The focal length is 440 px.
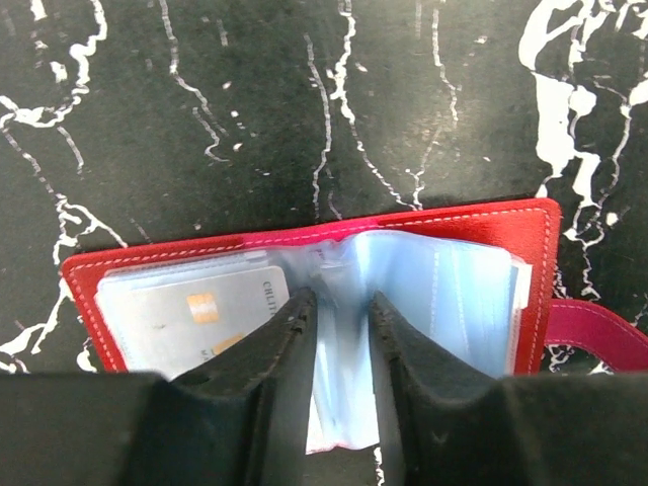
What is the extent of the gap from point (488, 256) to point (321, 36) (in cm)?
7.9

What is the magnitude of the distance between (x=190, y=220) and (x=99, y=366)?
73 millimetres

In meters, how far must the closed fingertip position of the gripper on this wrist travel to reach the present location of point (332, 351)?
0.019

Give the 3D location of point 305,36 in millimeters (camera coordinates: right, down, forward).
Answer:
(-5, -54, 115)

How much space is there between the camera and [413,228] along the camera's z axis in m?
0.140

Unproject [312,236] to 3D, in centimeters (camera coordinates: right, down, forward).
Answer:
(-0.3, -0.2, 14.0)

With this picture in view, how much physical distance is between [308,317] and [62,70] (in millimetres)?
93

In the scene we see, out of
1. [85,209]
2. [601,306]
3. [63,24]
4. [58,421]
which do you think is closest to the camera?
[58,421]

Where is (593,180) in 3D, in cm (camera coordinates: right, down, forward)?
(8.6, -2.0, 13.4)

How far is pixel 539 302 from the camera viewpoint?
0.494 ft

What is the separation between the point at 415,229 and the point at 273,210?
4.5 cm

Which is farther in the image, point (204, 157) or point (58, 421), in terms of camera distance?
point (204, 157)

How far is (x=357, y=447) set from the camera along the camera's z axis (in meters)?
0.175

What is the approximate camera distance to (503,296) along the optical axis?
135 mm

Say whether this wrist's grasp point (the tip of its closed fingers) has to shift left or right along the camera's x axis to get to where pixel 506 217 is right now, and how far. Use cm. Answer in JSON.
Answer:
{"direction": "right", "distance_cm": 5.3}

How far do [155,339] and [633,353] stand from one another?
0.536 ft

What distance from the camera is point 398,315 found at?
0.117m

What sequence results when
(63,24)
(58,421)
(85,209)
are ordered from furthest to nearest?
(85,209)
(63,24)
(58,421)

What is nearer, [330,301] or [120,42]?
[120,42]

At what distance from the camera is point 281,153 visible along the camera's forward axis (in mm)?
129

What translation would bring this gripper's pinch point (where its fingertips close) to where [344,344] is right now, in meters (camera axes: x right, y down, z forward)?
(0.002, 0.016, 0.002)

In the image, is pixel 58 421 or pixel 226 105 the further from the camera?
pixel 226 105

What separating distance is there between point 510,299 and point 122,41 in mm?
133

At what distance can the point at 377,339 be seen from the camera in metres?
0.122

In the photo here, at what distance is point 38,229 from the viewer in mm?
139

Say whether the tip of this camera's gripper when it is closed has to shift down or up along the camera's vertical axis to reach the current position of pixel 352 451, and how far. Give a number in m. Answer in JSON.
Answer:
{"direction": "down", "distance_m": 0.074}

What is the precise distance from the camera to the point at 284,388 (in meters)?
0.085
